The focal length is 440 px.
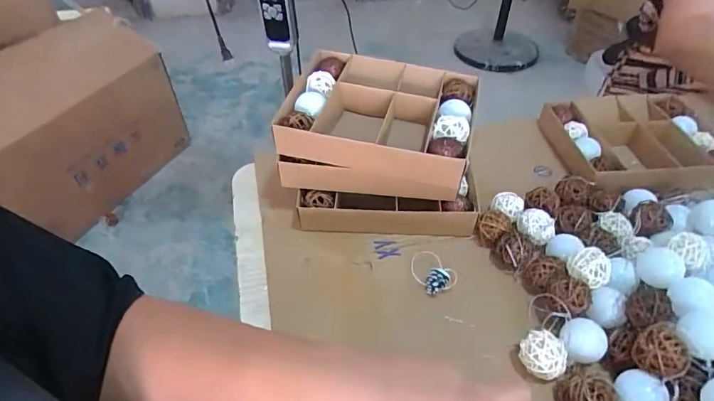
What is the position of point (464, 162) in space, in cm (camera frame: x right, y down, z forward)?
(10.5, -3.7, 43.1)

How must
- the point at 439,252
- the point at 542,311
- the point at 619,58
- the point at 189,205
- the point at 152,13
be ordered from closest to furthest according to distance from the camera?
the point at 542,311, the point at 439,252, the point at 619,58, the point at 189,205, the point at 152,13

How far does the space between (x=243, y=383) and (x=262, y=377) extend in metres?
0.014

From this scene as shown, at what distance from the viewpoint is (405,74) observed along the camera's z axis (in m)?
0.557

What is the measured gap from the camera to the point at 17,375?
0.777 ft

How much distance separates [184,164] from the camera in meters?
1.669

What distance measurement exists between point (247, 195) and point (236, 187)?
23 mm

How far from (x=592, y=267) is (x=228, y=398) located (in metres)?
0.347

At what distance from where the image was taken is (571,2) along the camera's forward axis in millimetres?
2056

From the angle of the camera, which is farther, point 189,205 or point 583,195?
point 189,205

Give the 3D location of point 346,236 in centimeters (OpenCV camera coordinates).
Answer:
(-1.2, 4.2, 52.1)

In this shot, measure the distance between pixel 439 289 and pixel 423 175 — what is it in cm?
12.0

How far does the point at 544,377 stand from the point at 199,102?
194.9cm

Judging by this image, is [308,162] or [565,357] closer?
[565,357]

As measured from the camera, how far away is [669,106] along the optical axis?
629 millimetres

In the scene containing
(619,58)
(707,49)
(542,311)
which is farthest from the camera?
(619,58)

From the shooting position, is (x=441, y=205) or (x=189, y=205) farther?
(x=189, y=205)

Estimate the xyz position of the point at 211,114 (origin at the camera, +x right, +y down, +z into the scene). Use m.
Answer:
(-0.653, -0.388, 1.978)

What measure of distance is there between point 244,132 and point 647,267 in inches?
65.49

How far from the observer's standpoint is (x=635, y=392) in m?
0.366

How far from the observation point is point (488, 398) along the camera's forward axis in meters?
0.303

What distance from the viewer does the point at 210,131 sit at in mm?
1890

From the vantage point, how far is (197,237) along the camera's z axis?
150.2 cm
